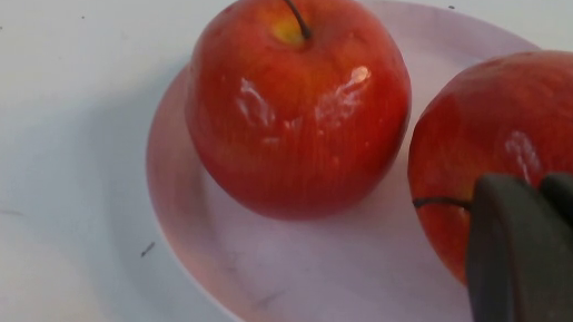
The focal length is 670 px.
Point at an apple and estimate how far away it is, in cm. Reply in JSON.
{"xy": [299, 97], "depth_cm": 20.6}
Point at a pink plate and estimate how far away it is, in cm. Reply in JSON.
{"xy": [358, 273], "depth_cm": 23.4}
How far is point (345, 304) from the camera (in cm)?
22.5
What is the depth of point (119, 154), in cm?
27.3
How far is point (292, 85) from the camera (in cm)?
20.7
